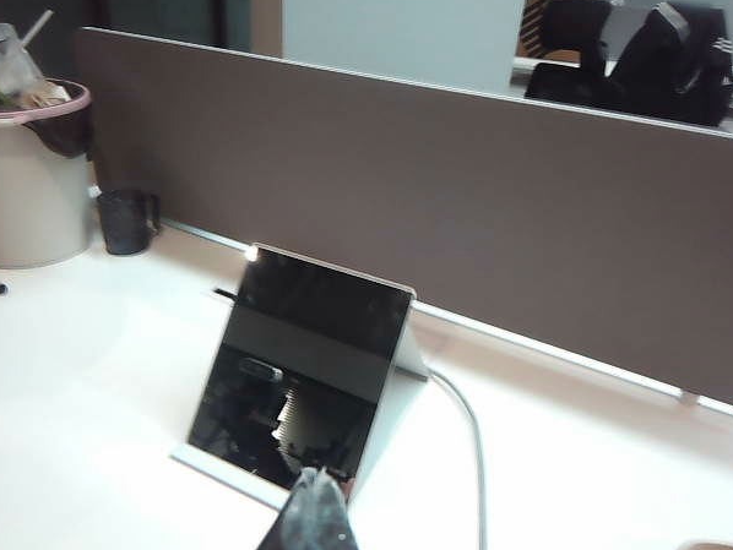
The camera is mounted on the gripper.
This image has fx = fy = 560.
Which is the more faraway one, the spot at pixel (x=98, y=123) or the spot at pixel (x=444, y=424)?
the spot at pixel (x=98, y=123)
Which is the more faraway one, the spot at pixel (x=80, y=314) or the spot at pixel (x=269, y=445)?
the spot at pixel (x=80, y=314)
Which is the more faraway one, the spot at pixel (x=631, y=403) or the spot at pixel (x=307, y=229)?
the spot at pixel (x=307, y=229)
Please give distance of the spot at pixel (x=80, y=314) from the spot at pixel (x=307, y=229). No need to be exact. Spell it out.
three hundred fifty-nine millimetres
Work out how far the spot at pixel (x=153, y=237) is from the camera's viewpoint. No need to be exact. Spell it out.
one thousand forty-four millimetres
